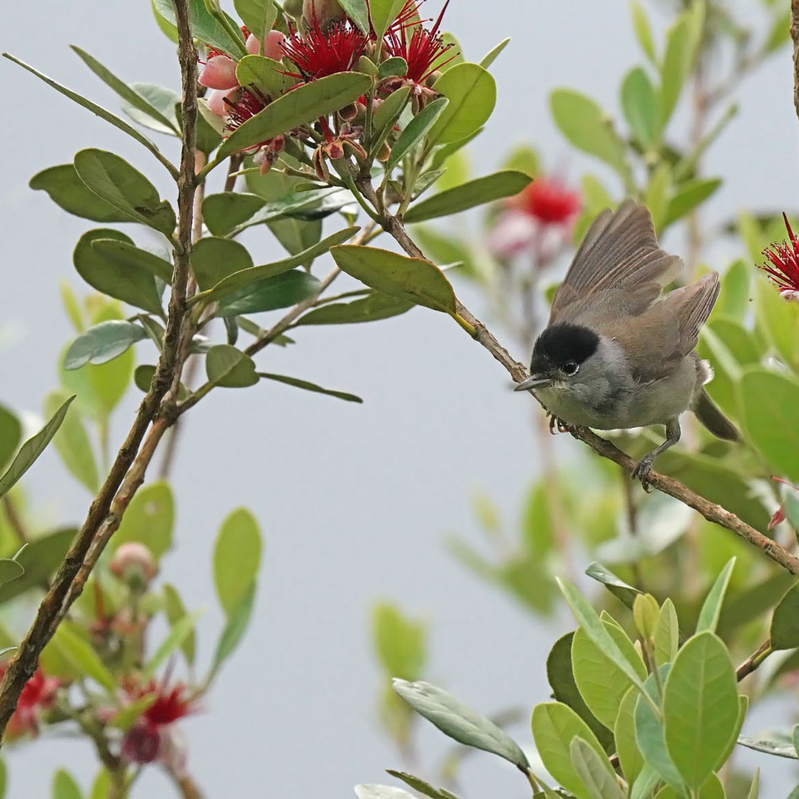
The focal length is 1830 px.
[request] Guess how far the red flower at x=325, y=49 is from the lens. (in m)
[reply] The camera is 0.586m from the red flower at x=325, y=49.
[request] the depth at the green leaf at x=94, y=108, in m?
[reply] I'd say 0.555m.
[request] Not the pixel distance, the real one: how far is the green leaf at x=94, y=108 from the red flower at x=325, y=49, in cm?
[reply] It's about 7.7cm.
